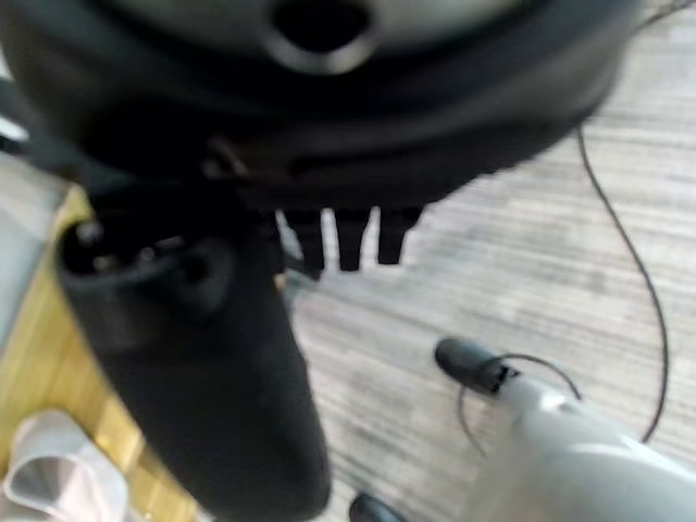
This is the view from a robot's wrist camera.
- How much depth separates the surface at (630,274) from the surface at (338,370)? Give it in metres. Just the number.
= 0.150
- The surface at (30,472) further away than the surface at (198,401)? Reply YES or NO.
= YES.
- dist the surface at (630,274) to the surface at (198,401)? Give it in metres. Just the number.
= 0.615
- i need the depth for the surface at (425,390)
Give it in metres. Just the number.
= 0.567
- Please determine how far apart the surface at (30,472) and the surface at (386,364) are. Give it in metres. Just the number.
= 0.526
